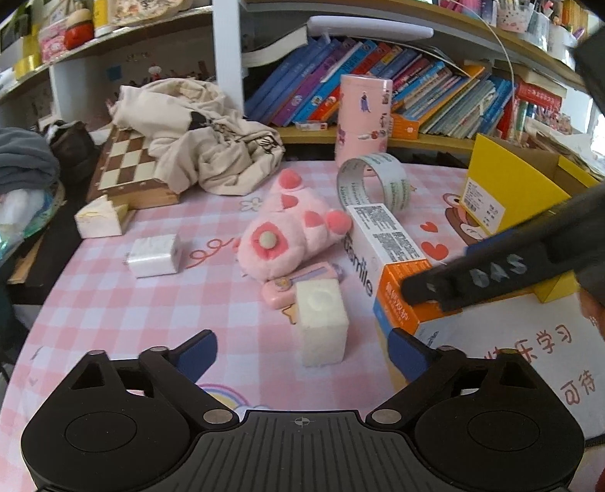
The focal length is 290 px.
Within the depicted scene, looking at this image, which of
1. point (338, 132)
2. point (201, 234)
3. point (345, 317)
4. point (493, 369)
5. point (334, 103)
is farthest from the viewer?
point (334, 103)

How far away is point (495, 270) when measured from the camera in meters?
0.083

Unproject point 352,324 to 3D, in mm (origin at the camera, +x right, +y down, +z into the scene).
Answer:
(41, 65, 230)

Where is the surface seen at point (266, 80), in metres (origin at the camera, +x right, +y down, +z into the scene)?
(-0.070, -0.321, 0.491)

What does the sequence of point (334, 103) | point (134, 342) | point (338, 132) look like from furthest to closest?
point (334, 103)
point (338, 132)
point (134, 342)

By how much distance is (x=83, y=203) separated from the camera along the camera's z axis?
344mm

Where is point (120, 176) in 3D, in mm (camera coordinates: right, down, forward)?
(-263, -104, 350)

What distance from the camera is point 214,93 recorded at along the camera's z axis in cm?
40.7

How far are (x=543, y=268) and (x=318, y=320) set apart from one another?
129 mm

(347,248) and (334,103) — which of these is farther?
(334,103)

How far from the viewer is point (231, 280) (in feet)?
0.880

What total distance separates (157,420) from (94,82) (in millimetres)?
849

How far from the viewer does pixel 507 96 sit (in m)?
0.502

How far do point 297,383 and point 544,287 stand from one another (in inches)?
11.08

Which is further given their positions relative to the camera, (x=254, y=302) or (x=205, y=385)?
(x=254, y=302)

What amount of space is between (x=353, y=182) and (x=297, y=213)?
141mm

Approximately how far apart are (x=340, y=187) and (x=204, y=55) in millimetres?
545

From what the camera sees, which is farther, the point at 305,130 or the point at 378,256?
the point at 305,130

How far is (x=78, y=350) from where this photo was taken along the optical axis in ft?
0.632

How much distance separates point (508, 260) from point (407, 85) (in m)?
0.560

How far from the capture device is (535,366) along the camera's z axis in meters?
0.180

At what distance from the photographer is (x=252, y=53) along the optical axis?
16.24 inches

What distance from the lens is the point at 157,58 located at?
572mm
